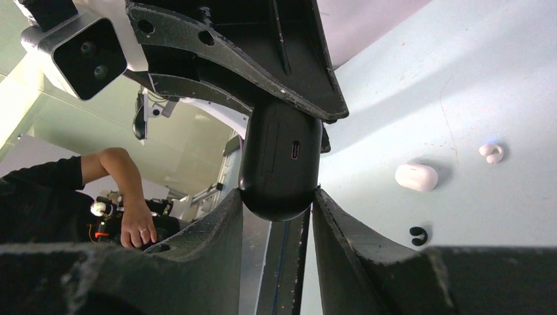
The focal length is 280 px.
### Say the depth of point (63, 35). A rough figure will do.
roughly 6 inches

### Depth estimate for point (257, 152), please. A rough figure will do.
roughly 5 inches

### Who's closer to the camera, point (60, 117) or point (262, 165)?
point (262, 165)

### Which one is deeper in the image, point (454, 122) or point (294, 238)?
point (294, 238)

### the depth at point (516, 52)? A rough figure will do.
roughly 16 inches

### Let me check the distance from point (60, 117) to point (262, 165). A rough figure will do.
roughly 99 inches

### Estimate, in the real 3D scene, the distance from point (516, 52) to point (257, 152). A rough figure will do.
roughly 18 inches

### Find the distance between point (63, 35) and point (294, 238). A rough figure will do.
roughly 22 inches

